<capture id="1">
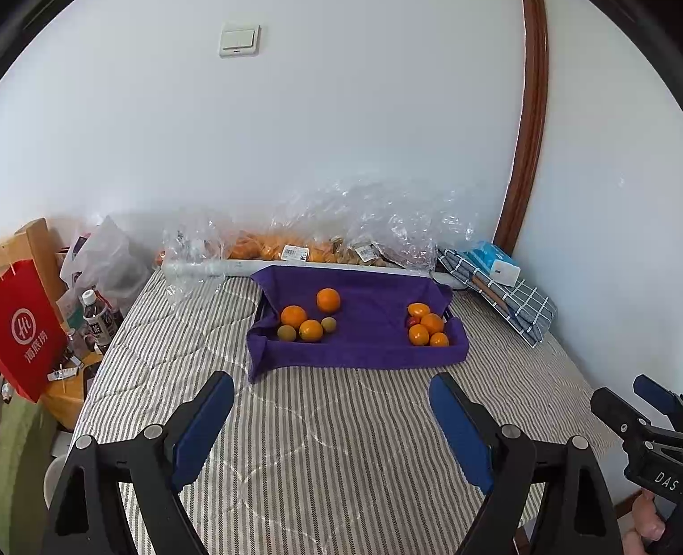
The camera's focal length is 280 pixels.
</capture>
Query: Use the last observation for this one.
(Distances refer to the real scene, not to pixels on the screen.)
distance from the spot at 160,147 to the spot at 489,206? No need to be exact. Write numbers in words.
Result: nine hundred seventeen millimetres
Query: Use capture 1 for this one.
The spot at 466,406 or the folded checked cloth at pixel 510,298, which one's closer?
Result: the spot at 466,406
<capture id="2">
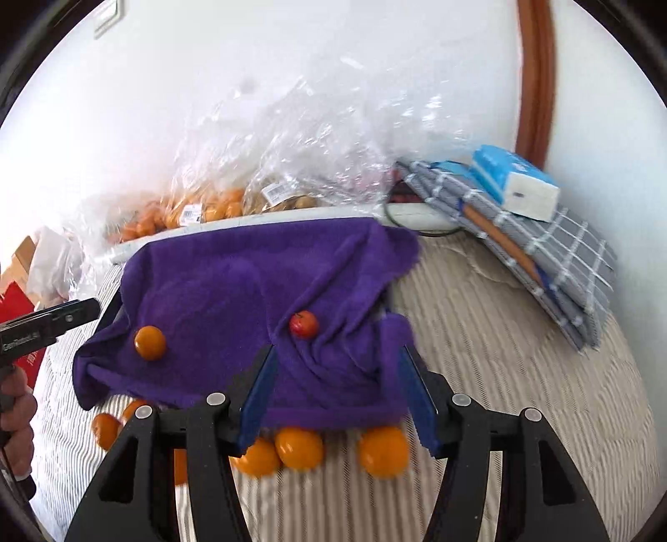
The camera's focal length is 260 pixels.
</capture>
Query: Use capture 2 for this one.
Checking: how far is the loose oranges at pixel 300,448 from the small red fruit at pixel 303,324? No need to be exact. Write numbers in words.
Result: ninety-eight millimetres
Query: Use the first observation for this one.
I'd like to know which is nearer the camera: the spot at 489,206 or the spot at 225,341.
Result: the spot at 225,341
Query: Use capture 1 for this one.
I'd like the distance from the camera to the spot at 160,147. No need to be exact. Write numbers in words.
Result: four hundred ninety-nine millimetres
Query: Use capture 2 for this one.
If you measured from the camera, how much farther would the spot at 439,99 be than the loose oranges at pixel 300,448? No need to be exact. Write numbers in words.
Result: two hundred two millimetres
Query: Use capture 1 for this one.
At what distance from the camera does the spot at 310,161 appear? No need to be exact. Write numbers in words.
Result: six hundred millimetres
